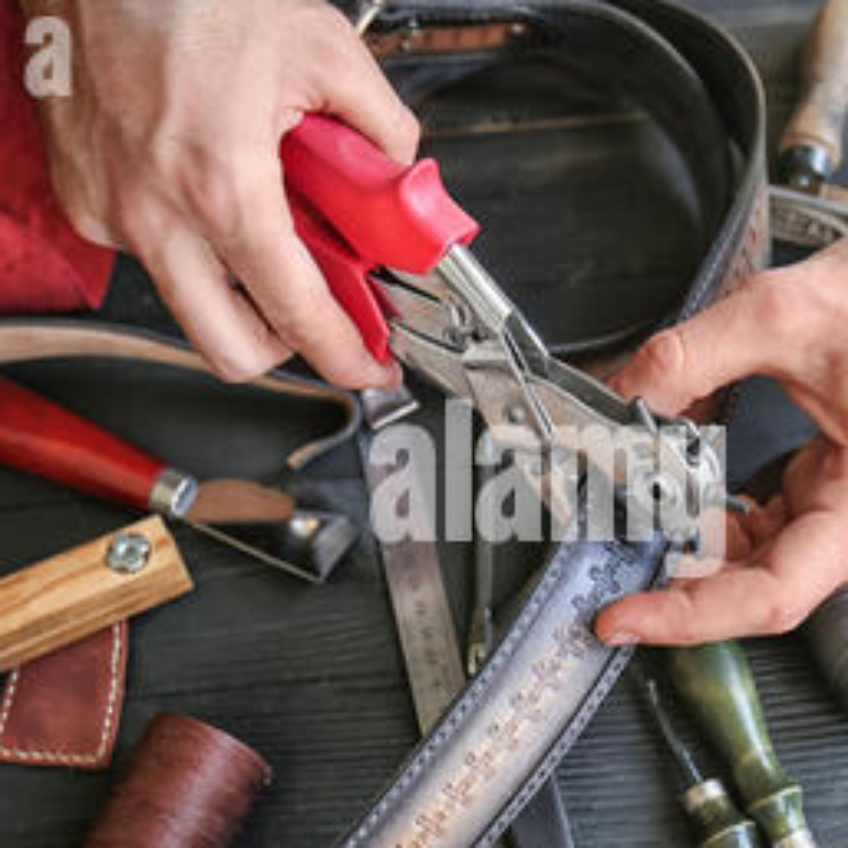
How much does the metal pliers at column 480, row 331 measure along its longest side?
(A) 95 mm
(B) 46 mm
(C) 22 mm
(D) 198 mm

(D) 198 mm

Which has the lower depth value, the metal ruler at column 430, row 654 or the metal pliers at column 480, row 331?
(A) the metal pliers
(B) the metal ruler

(A) the metal pliers

